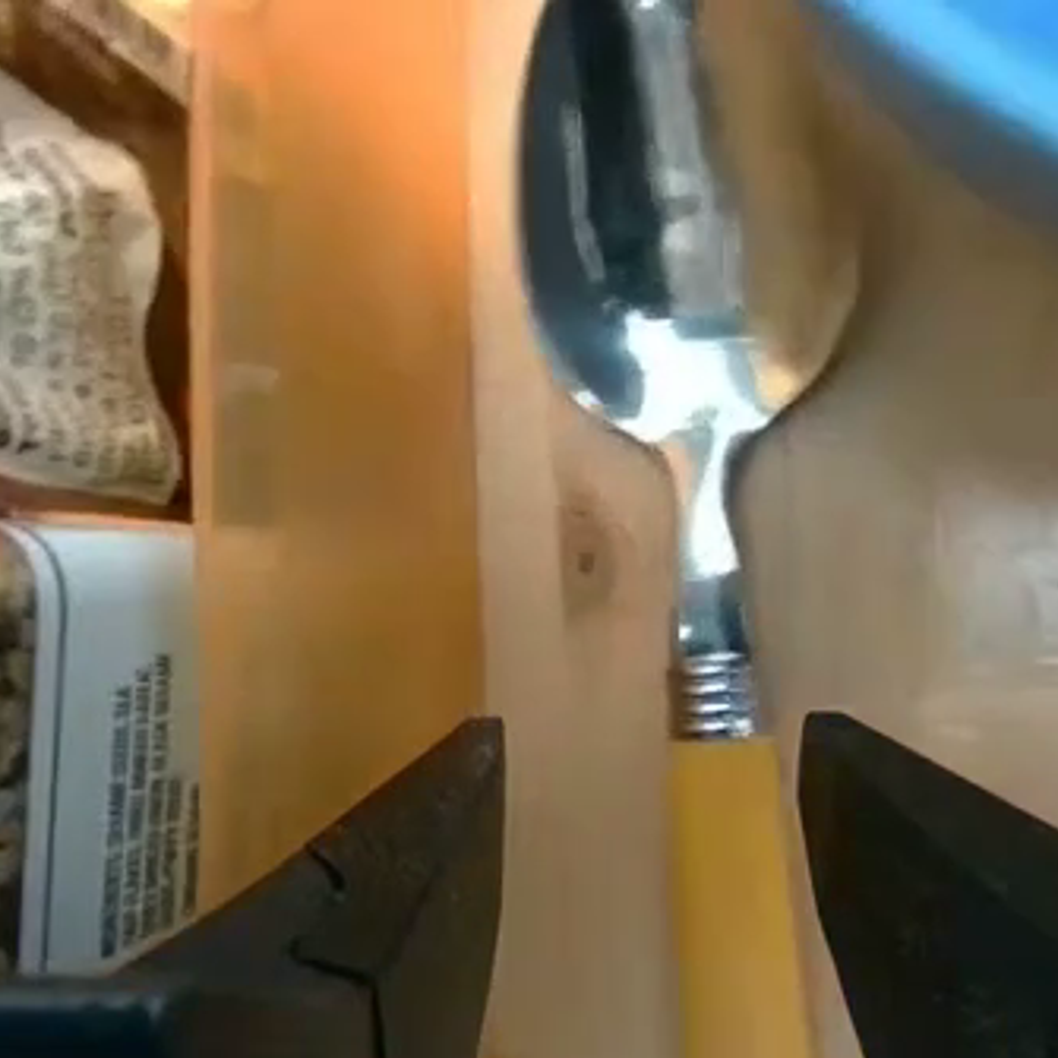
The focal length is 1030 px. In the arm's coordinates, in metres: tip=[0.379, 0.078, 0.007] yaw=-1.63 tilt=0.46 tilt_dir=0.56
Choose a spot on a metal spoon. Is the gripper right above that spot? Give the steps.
Metal spoon: at (696, 348)
Going straight down, the gripper lands at: (685, 734)
Gap right in the picture ~ 0.002 m
Gap up in the picture ~ 0.046 m
Picture right, in the arm's axes = (cos(yaw), sin(yaw)) = (cos(-1.63), sin(-1.63)) = (-0.059, -0.998)
Picture up, in the arm's axes = (-sin(yaw), cos(yaw)) = (0.998, -0.059)
Move = gap right * picture right + gap up * picture up = 0.002 * (-0.059, -0.998) + 0.046 * (0.998, -0.059) = (0.046, -0.005) m
New position = tip + move = (0.379, 0.078) + (0.046, -0.005) = (0.425, 0.073) m
Distance to move = sqrt(0.046**2 + (-0.005)**2) = 0.046 m
Lined up (within 0.02 m)? 0.046 >= 0.02, so no
